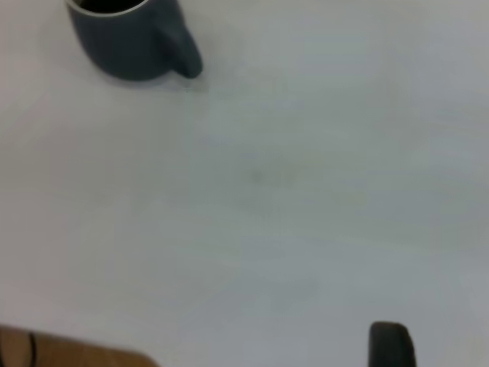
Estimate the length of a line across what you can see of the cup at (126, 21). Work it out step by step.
Real span ≈ 9.2 cm
Opposite edges: (79, 41), (176, 1)
Span in pixels = √((176 − 79)² + (41 − 1)²) = 105 px
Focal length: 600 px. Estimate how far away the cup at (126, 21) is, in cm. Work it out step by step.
Distance from the camera = focal length × real span ÷ span in pixels = 600 × 9.2 ÷ 105 = 52.6 cm
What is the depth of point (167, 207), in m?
0.514
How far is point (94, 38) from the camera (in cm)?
51.0
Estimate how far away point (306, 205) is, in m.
0.515
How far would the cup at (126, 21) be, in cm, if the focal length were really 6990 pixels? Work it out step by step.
Distance from the camera = focal length × real span ÷ span in pixels = 6990 × 9.2 ÷ 105 = 612.5 cm
